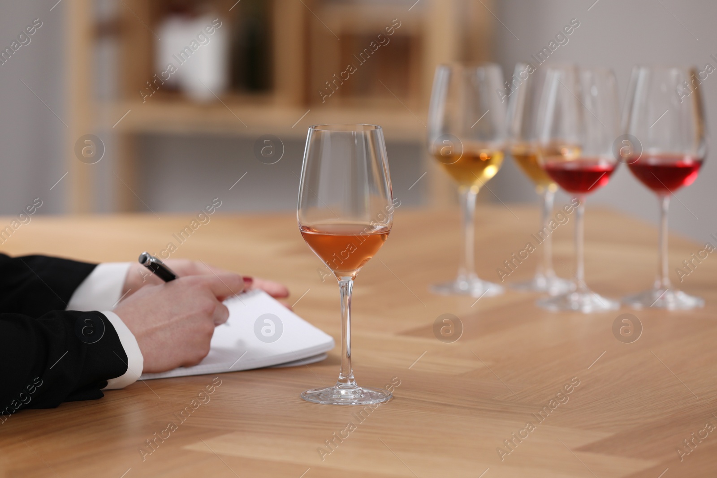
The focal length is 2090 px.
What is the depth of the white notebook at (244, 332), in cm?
196.7
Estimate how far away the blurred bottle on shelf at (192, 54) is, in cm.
497.1
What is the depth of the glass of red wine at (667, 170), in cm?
216.7
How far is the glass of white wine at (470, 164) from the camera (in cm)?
229.9
